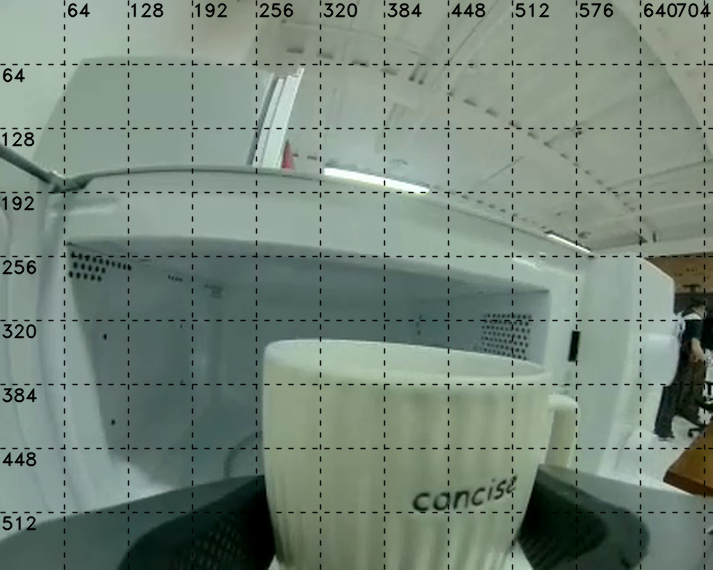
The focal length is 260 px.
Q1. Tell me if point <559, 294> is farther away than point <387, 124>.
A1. no

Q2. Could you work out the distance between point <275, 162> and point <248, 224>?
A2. 466 millimeters

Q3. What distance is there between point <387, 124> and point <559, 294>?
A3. 3001 millimeters

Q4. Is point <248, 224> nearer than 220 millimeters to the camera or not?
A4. yes

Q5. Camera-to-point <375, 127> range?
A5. 2700 millimeters

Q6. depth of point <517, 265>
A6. 137 millimeters

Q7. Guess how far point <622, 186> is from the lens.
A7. 2247 millimeters

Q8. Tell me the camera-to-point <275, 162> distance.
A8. 514 millimeters

